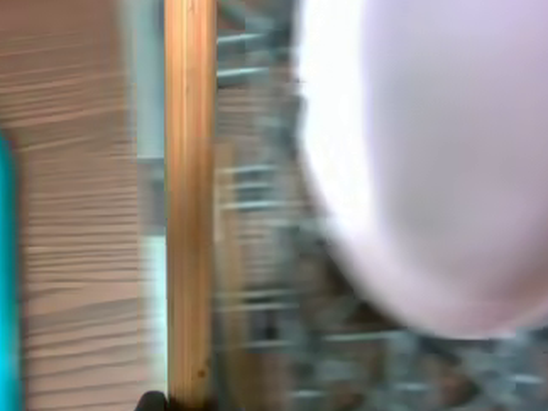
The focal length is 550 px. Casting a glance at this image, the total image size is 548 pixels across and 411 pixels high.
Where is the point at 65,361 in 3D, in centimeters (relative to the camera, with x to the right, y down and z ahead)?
(-11.8, 8.9, 29.5)

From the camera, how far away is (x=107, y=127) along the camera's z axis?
1.017 feet

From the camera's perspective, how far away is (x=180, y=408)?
0.272 feet

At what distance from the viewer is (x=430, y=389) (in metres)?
0.28

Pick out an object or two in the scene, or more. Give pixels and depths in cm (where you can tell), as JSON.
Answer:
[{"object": "pinkish-white plate", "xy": [496, 107]}, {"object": "blurred rack", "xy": [361, 369], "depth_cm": 28.2}, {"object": "chopsticks", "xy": [190, 175], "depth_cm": 7.9}]

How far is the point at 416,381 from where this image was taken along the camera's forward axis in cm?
28.1

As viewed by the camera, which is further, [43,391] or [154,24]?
[43,391]

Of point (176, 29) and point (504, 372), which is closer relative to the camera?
point (176, 29)

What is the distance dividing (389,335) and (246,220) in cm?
9.2

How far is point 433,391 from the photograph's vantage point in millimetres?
281

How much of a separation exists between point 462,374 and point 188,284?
23.6cm

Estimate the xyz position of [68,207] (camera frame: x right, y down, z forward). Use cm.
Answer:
(-11.9, 0.1, 30.5)

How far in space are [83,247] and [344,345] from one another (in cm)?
15.2

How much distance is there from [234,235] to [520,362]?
15.0 cm

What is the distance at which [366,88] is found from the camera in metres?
0.23

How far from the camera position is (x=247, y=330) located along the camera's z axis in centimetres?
28.5

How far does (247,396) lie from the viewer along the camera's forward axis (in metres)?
0.28

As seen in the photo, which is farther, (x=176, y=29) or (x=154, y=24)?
(x=154, y=24)
